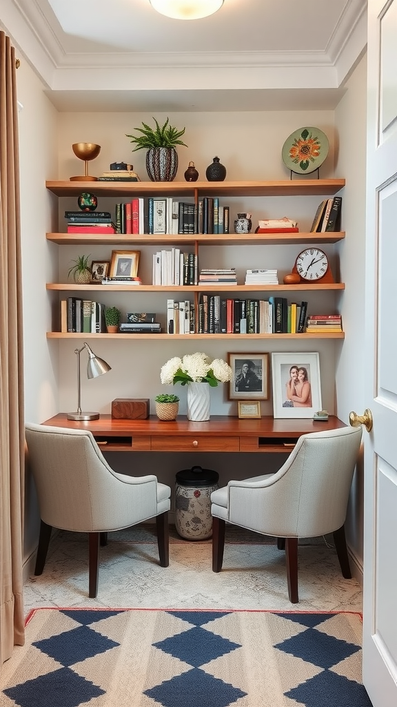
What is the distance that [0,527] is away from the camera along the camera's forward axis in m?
2.34

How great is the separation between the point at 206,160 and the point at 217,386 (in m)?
1.42

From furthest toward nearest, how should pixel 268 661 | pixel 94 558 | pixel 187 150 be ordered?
pixel 187 150
pixel 94 558
pixel 268 661

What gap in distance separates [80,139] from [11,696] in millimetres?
3091

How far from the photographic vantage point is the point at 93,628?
2.62m

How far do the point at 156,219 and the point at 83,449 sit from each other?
1515mm

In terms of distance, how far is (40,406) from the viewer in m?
3.54

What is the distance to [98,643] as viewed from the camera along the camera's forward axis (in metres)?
2.50

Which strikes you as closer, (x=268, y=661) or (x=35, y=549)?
(x=268, y=661)

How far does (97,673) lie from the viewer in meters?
2.29

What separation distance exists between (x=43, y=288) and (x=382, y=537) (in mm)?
2399

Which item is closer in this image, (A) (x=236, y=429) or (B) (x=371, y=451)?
(B) (x=371, y=451)

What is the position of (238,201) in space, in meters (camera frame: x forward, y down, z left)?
(3.91, -0.95, -0.25)

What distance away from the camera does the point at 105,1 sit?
9.27ft

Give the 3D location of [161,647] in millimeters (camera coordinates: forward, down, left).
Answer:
(2475, 1170, 147)

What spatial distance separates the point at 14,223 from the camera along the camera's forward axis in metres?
2.53

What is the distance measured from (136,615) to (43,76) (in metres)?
2.76

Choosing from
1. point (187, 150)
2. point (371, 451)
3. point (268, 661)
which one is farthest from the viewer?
point (187, 150)

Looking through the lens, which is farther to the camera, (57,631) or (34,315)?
(34,315)

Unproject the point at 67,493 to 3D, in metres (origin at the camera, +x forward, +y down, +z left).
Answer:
(2.97, 0.67, 0.63)

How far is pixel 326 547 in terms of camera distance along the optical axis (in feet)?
11.8

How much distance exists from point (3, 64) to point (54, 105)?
1386 millimetres

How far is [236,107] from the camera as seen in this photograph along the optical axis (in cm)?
379
